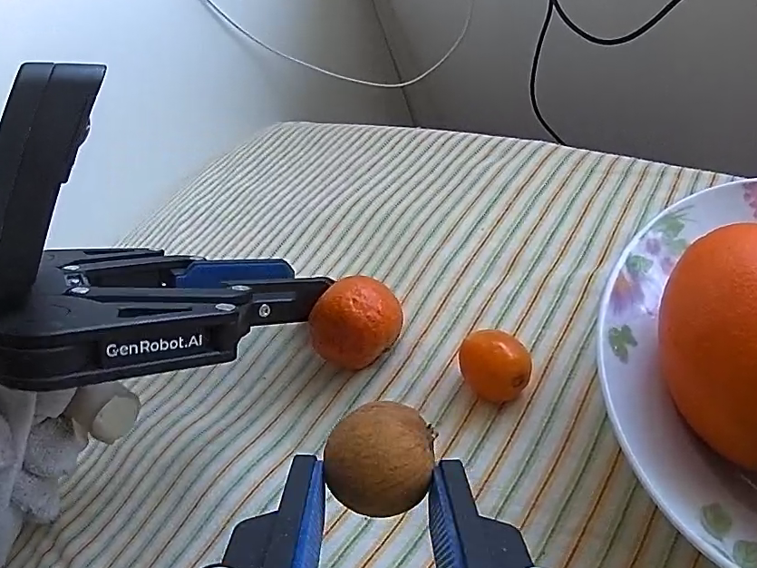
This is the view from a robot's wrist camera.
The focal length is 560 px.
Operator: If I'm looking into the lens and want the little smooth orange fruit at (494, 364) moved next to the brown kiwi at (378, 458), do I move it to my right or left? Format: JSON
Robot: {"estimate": "right"}
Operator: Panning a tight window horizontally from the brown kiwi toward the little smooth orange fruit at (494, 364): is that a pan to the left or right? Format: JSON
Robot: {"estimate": "right"}
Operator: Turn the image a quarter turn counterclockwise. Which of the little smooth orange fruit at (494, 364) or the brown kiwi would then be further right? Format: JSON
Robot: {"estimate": "the brown kiwi"}
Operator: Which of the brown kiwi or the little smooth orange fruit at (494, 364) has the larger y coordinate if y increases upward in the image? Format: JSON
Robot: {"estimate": "the little smooth orange fruit"}
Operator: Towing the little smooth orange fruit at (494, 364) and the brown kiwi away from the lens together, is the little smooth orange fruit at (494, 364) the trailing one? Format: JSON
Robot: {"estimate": "no"}
